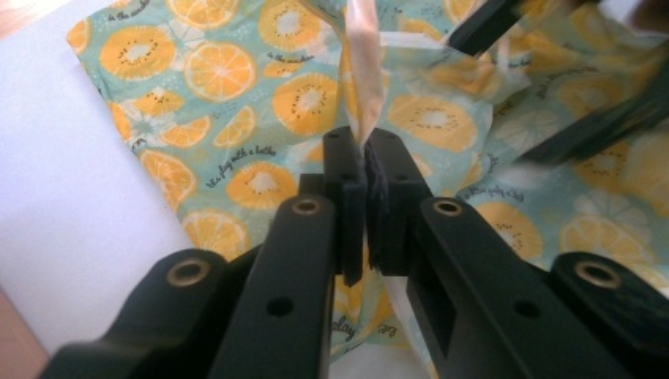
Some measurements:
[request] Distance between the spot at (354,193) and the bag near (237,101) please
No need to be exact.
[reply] They're about 165 mm apart.
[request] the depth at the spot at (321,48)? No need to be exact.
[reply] 252 mm from the camera.
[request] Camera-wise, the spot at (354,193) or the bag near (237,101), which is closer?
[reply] Going with the spot at (354,193).
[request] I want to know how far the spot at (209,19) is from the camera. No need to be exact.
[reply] Somewhere near 247 mm.
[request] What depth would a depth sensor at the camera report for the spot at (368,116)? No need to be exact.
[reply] That's 115 mm.
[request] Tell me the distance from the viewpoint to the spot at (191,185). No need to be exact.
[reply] It's about 195 mm away.
